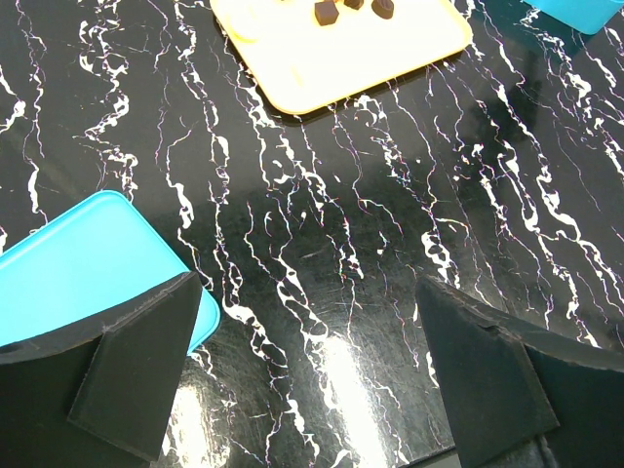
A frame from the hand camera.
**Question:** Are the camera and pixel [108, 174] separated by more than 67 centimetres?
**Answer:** no

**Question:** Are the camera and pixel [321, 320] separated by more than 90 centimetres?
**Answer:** no

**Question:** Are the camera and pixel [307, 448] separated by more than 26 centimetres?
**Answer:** yes

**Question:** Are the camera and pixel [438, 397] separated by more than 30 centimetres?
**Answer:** yes

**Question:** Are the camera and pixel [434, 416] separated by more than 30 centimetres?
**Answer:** yes

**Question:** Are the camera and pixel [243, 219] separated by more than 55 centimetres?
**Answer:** no

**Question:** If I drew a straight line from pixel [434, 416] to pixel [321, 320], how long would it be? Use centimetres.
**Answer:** 13.9

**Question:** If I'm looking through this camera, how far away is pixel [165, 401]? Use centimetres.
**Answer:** 11.6

